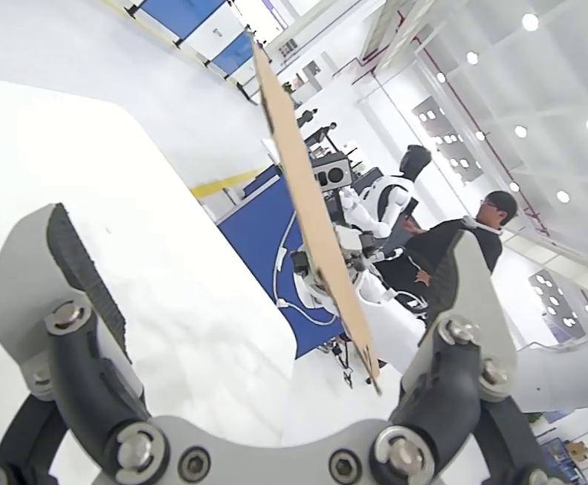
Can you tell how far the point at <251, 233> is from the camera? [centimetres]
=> approx. 130.8 centimetres
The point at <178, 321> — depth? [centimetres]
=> approx. 44.5 centimetres
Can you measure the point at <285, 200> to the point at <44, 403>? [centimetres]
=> approx. 119.6 centimetres
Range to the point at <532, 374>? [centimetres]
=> approx. 53.2 centimetres
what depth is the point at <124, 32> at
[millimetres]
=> approx. 3298 millimetres
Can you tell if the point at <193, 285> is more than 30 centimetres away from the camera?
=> yes
